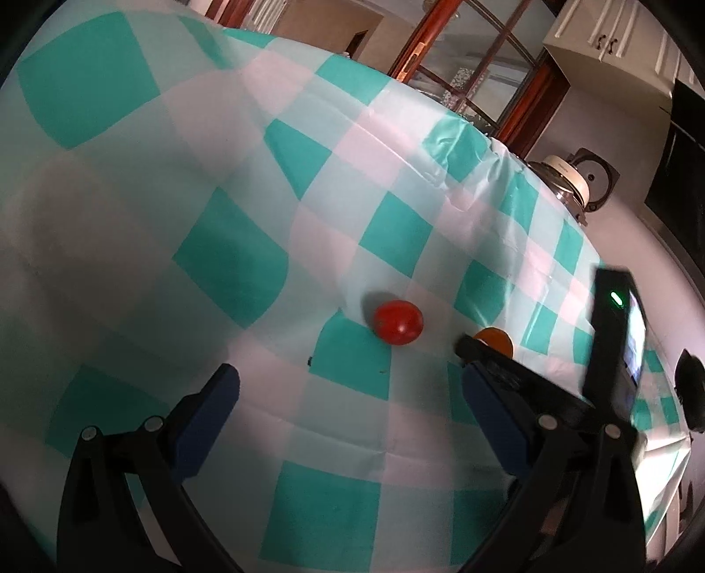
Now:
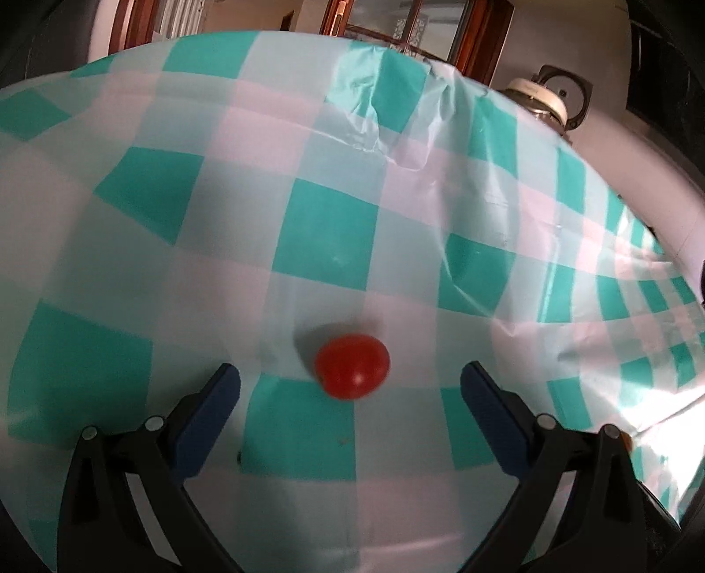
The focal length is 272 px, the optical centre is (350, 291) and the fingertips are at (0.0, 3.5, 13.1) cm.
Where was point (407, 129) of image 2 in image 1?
[464, 181]
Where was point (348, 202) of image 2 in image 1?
[415, 217]
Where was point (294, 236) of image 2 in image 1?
[377, 227]
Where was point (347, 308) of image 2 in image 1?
[398, 286]
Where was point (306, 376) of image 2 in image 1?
[363, 323]
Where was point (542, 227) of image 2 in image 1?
[537, 273]
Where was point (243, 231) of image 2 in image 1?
[346, 212]
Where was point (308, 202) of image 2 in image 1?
[391, 209]
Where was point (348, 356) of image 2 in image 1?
[401, 311]
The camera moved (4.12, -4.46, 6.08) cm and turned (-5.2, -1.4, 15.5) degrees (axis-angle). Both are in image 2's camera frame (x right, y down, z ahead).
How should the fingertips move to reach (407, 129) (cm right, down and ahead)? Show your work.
In image 1: (464, 181)
Lens distortion: too large to triangulate
Estimated depth ≈ 14.8 cm
Right of the camera ≈ 3.7 cm
Down from the camera ≈ -10.3 cm
Offset = (right, down, depth) - fingertips = (3.7, -10.3, 14.8) - (0.0, 3.5, 13.1) = (3.7, -13.8, 1.7) cm
Between the fingers? no
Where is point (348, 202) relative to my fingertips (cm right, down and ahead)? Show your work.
In image 1: (415, 217)
Lens distortion: small
Corrected for the turn = (415, 217) rotated by (5.2, 1.4, -15.5) degrees = (398, 173)
Parallax in x = 398 - 348 = 50 px
Pixels from centre = 398 - 350 = 48 px
Depth = (focal length · move right - pixels from centre · move ahead) / parallax = (272 · 4.12 - 48 · 6.08) / 50 = (1120.64 - 291.84) / 50 = 828.8 / 50 = 16.6 cm
Right of the camera ≈ -0.1 cm
Down from the camera ≈ -5.7 cm
Offset = (right, down, depth) - fingertips = (-0.1, -5.7, 16.6) - (0.0, 3.5, 13.1) = (-0.1, -9.2, 3.5) cm
Between the fingers? no
